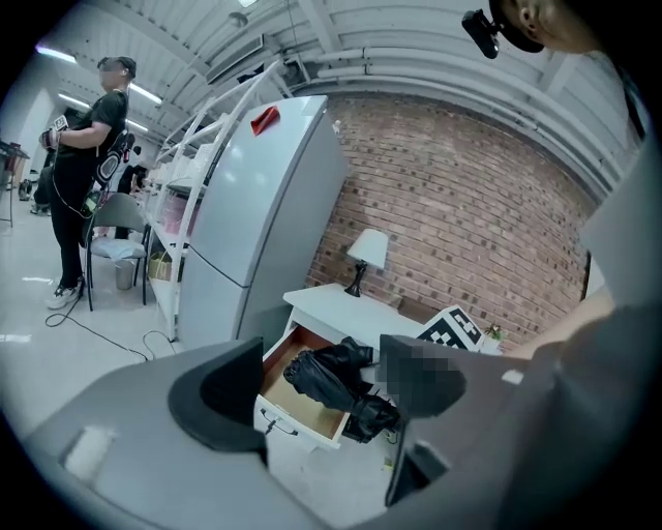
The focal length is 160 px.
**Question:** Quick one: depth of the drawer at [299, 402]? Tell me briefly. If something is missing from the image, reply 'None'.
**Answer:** Close to 41 cm.

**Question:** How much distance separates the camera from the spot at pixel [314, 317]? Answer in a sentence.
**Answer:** It's about 43 cm away.

